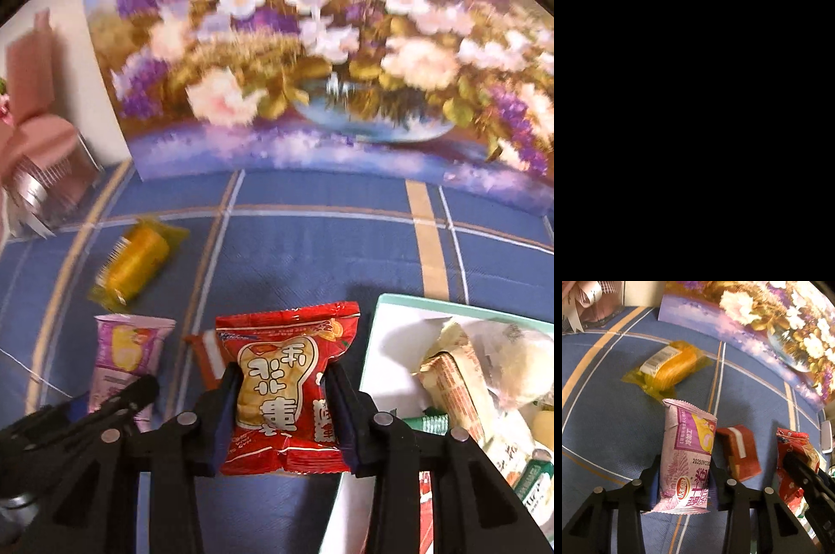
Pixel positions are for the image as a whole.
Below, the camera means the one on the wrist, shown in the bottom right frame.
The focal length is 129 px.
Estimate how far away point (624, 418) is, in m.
0.150
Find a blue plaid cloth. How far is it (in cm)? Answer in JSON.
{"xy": [598, 418], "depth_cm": 14.2}
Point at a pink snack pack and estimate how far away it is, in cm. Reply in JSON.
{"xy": [690, 459], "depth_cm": 9.3}
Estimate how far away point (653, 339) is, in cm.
19.5
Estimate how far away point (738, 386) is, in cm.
20.2
